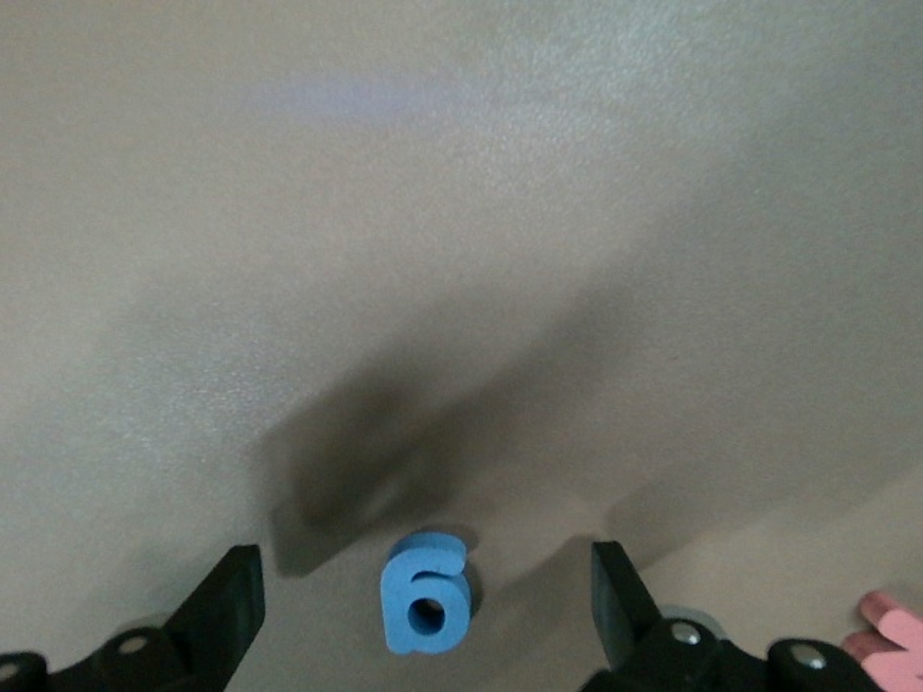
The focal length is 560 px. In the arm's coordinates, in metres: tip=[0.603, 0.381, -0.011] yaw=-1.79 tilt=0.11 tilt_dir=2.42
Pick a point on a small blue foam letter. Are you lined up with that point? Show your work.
Small blue foam letter: pixel (424, 584)
Where the gripper would land: (427, 551)
Offset right in the image ≈ 0.001 m
Offset up in the image ≈ -0.001 m
Image right, in the arm's axes = (cos(yaw), sin(yaw)) = (cos(-1.79), sin(-1.79)) = (-0.217, -0.976)
Image up, in the arm's axes = (-sin(yaw), cos(yaw)) = (0.976, -0.217)
Move = offset right × image right + offset up × image up = 0.001 × (-0.217, -0.976) + (-0.001) × (0.976, -0.217) = (-0.001, -0.001) m
Target = tip + move = (0.603, 0.381) + (-0.001, -0.001) = (0.602, 0.380) m
Distance to move = √((-0.001)² + (-0.001)²) = 0.001 m
Lined up (within 0.02 m)? 0.001 < 0.02, so yes
